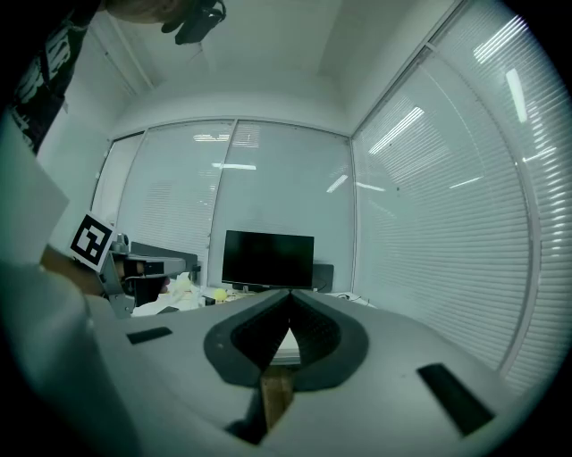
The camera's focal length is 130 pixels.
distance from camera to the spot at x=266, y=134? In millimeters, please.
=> 1201 millimeters.
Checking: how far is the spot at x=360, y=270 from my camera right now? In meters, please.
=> 1.052 meters.
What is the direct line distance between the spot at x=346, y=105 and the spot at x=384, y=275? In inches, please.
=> 79.0 inches.
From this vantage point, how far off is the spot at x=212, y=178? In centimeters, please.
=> 108.0 centimeters.
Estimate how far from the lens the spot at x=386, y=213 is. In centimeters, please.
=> 83.2 centimeters.
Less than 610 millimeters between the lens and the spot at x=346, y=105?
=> Nope.
